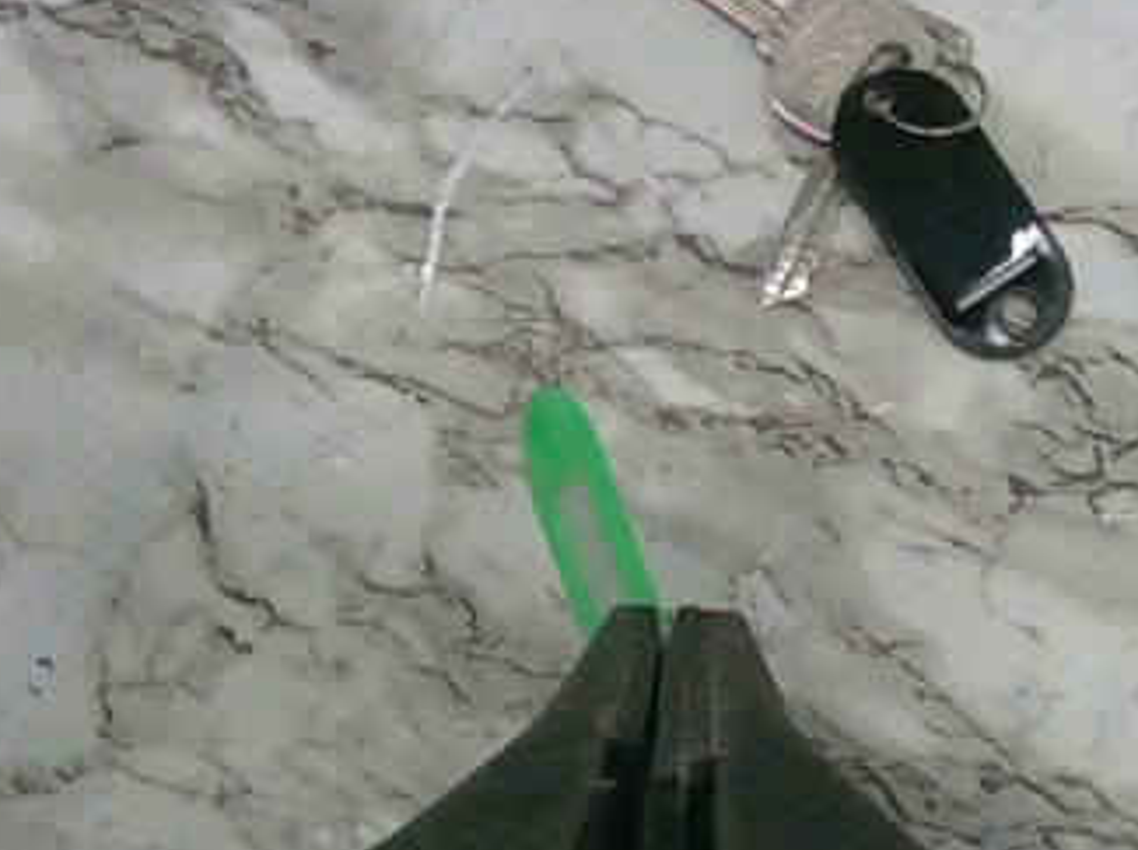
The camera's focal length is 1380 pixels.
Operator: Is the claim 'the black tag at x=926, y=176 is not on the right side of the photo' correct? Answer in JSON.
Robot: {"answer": "no"}
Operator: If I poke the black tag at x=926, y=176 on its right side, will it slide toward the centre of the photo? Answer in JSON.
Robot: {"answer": "yes"}
